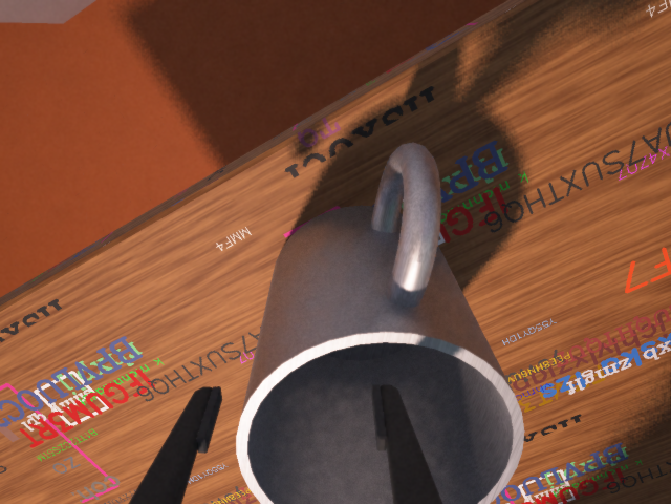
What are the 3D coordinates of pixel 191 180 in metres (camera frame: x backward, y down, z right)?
(-1.056, -0.158, -0.317)

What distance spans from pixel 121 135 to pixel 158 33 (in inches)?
8.88

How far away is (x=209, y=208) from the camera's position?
19.9 cm

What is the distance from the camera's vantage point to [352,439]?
18.3 cm

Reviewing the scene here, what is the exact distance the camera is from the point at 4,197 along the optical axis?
3.501 ft

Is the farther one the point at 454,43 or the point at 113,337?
the point at 113,337

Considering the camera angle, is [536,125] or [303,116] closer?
[536,125]

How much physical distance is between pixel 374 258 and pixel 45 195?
1.131m

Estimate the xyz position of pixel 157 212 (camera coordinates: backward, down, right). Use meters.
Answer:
(-0.206, -0.017, -0.076)

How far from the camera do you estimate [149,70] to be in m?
0.961

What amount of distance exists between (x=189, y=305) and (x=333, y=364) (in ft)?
0.234

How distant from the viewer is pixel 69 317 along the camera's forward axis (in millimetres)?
220

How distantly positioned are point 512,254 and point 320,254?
0.308 feet

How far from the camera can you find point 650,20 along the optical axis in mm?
172

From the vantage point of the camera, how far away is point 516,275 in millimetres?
214

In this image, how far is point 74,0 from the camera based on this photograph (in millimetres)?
844

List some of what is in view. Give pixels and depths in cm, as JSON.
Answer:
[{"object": "mug", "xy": [332, 391], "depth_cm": 20.5}]

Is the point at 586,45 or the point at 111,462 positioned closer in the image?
the point at 586,45
